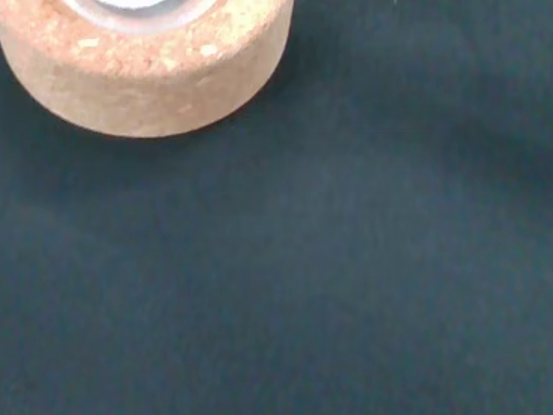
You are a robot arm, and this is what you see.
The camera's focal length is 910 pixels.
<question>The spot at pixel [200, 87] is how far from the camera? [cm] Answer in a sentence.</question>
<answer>The distance between the lens and the spot at pixel [200, 87] is 22 cm.</answer>
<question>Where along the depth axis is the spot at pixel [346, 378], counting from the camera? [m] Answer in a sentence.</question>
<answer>The spot at pixel [346, 378] sits 0.21 m from the camera.</answer>
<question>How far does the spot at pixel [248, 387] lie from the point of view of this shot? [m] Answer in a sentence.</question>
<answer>From the lens, the spot at pixel [248, 387] is about 0.21 m away.</answer>
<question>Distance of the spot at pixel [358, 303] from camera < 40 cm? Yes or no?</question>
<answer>Yes.</answer>
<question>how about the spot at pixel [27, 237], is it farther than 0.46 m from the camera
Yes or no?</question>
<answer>No.</answer>
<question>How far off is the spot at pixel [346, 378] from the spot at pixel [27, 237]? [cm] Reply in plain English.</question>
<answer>Straight-line distance, the spot at pixel [27, 237] to the spot at pixel [346, 378]: 8 cm.</answer>
